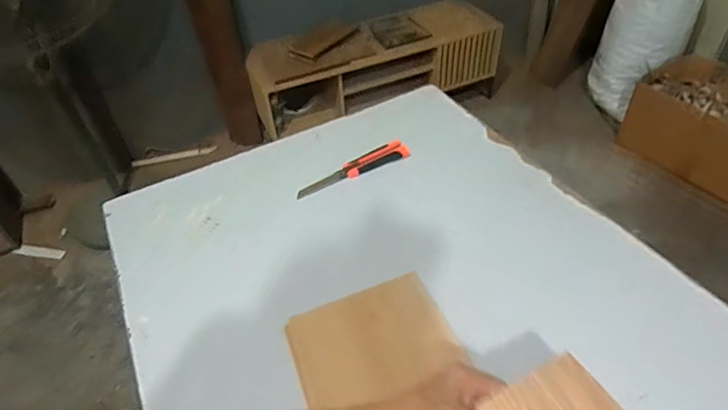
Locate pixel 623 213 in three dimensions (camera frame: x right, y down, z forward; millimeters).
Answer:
(1017, 35, 1872)

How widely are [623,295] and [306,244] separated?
48.1cm

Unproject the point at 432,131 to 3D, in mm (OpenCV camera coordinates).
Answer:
(131, -139, 909)

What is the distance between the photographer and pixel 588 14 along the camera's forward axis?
2.370 metres

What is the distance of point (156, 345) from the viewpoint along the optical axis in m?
0.634

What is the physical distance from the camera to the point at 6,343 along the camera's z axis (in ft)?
5.519

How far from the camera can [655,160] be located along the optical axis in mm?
2111

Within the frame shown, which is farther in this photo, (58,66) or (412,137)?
(58,66)

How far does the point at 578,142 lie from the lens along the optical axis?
7.532 ft

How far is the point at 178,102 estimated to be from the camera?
2.212 meters

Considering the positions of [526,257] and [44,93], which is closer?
[526,257]

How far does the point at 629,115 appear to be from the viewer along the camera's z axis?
2207mm

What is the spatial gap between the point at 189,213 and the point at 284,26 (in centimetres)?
169.7

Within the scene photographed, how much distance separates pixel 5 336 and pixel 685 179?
270.8 centimetres

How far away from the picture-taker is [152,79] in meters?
2.061

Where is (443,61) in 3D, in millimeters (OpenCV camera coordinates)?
(367, -669, 2217)

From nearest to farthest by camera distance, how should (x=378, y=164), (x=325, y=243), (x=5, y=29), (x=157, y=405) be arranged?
(x=157, y=405)
(x=325, y=243)
(x=378, y=164)
(x=5, y=29)

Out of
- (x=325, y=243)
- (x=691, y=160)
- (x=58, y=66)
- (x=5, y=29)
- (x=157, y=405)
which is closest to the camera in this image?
(x=157, y=405)

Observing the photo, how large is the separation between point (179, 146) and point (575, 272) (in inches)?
81.15

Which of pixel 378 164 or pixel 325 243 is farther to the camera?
pixel 378 164

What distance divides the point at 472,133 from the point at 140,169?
69.12 inches

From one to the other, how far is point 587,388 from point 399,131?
1.917 feet

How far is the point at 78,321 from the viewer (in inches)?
68.74
